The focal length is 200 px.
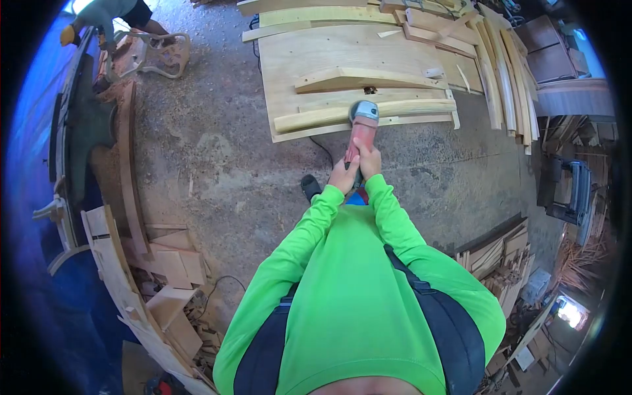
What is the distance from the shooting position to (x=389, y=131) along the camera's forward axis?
138.8 cm

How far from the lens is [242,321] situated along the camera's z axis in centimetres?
26.4

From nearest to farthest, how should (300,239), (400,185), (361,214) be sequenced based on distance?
(300,239) → (361,214) → (400,185)

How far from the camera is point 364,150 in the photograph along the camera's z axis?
490 mm

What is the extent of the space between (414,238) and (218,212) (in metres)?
1.448

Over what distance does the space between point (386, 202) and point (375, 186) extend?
0.050 metres

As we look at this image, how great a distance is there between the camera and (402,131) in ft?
4.533

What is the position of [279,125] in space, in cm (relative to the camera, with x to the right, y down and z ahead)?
(-10.9, -20.0, 59.7)

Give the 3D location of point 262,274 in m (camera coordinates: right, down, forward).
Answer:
(-0.108, 0.173, 0.385)

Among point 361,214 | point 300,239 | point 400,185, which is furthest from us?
point 400,185

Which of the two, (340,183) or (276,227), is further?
(276,227)

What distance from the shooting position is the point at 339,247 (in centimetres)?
38.6

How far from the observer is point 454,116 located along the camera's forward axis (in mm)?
620

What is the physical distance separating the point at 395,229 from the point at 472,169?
1581 mm

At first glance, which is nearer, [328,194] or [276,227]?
[328,194]

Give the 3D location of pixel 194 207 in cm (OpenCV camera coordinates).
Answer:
(-98.7, 13.4, 145.6)

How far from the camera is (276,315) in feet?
0.916

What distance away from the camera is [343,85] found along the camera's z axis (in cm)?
59.1

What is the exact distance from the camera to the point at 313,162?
1442 mm

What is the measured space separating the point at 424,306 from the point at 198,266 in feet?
5.686

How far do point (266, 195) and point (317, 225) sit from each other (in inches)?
41.52

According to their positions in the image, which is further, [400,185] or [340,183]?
[400,185]

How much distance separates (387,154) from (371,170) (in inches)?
40.62
